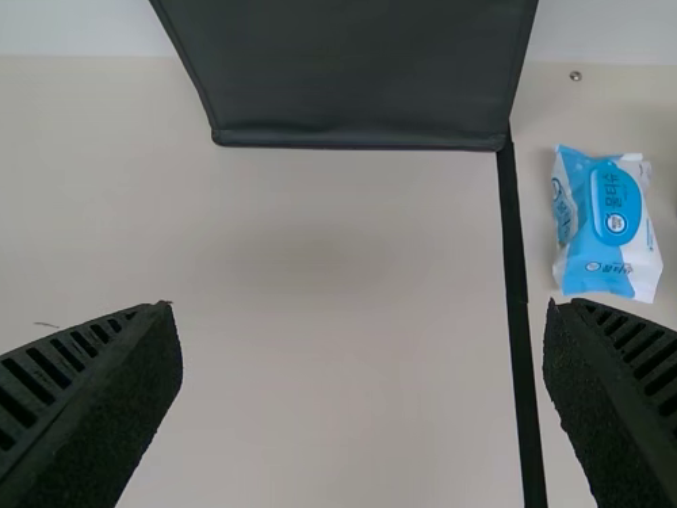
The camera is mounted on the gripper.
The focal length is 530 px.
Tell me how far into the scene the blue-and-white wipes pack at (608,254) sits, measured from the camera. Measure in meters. The camera is 0.441 meters from the blue-and-white wipes pack at (608,254).
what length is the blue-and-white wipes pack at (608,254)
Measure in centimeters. I'd put the blue-and-white wipes pack at (608,254) at 12.1 centimeters.
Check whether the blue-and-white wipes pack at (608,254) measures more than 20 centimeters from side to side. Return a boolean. false
